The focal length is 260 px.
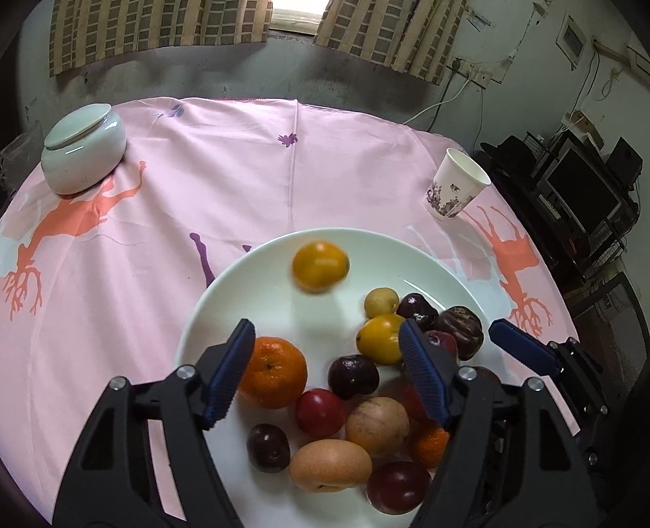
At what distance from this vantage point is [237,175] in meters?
0.271

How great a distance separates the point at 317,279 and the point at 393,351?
0.073 metres

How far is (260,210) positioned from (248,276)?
3.96 inches

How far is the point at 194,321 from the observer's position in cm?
13.7

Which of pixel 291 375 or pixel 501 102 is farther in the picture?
pixel 501 102

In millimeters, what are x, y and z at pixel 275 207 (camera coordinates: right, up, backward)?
(-52, 59, -258)

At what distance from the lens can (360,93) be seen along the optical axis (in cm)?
80.9

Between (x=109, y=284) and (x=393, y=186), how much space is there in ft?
1.146

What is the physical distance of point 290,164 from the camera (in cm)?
30.2

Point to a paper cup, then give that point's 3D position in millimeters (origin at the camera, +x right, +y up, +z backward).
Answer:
(456,189), at (162, 91, -275)

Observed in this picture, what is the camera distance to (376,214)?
0.290 m

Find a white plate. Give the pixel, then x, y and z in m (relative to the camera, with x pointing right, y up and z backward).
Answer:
(259, 300), at (-0.047, -0.026, -0.178)

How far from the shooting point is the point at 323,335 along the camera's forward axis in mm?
184

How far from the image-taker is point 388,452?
11.8 centimetres

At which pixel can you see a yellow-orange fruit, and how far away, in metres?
[320, 266], 0.179 metres

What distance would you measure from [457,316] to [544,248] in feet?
2.934

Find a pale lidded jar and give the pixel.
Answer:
[82,148]

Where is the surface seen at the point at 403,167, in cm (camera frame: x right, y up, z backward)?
(12.5, 15.2, -36.9)

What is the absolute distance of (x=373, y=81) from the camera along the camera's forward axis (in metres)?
0.765

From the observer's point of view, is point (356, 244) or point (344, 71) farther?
point (344, 71)

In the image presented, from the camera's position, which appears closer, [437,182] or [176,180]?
[176,180]
